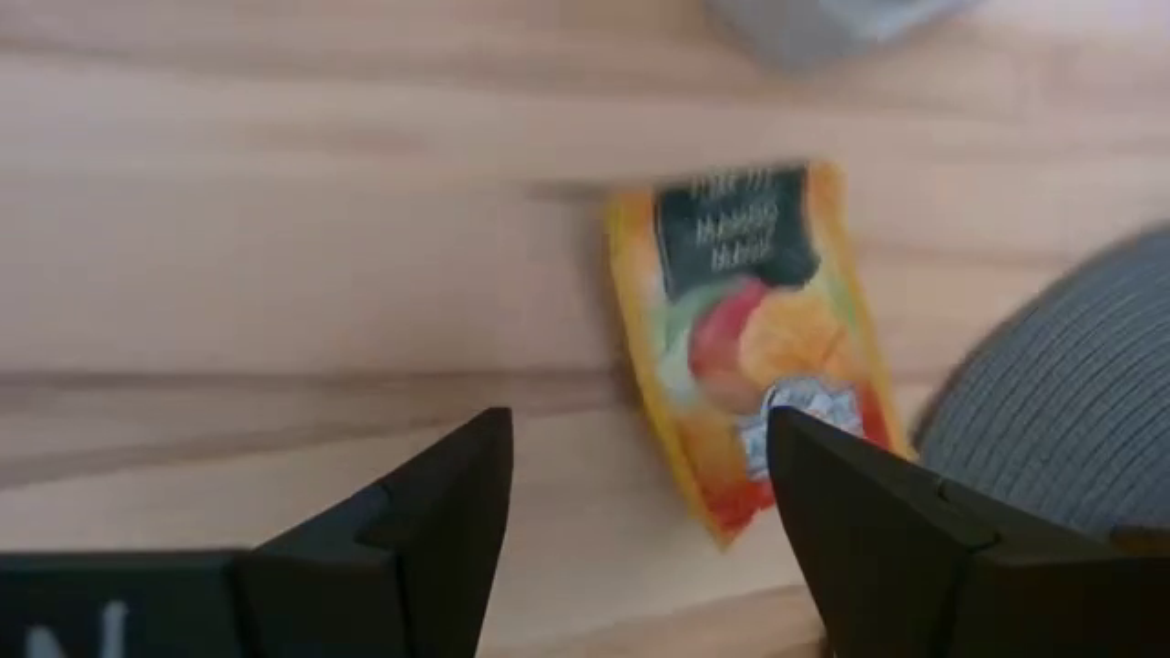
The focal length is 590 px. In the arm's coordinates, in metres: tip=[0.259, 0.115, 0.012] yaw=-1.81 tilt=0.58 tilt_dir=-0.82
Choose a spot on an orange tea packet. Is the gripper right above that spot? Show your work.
Orange tea packet: pixel (759, 339)
Going straight down, the gripper lands at: (605, 434)
Gap right in the image ≈ 0.035 m
Gap up in the image ≈ 0.022 m
Image right, in the arm's axes = (cos(yaw), sin(yaw)) = (cos(-1.81), sin(-1.81)) = (-0.237, -0.972)
Image up, in the arm's axes = (-sin(yaw), cos(yaw)) = (0.972, -0.237)
Move = gap right * image right + gap up * image up = 0.035 * (-0.237, -0.972) + 0.022 * (0.972, -0.237) = (0.013, -0.039) m
Goal = tip + move = (0.259, 0.115) + (0.013, -0.039) = (0.272, 0.076) m
Length of the move = sqrt(0.013^2 + (-0.039)^2) = 0.041 m
Lined up (within 0.02 m)? 0.041 >= 0.02, so no
